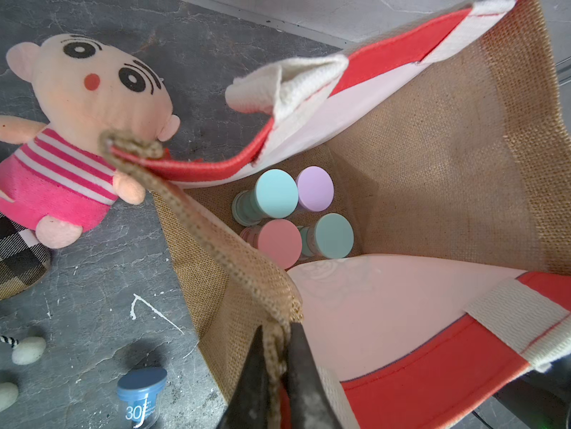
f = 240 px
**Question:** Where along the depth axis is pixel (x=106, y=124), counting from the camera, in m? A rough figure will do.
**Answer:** 0.21 meters

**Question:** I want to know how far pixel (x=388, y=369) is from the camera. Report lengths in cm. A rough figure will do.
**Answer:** 15 centimeters

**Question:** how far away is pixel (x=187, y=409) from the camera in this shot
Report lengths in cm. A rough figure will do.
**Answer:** 27 centimeters

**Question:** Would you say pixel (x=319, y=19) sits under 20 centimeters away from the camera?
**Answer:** nope

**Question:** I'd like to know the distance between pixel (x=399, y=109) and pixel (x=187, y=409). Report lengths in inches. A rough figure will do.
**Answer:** 15 inches

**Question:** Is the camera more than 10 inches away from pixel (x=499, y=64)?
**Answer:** nope

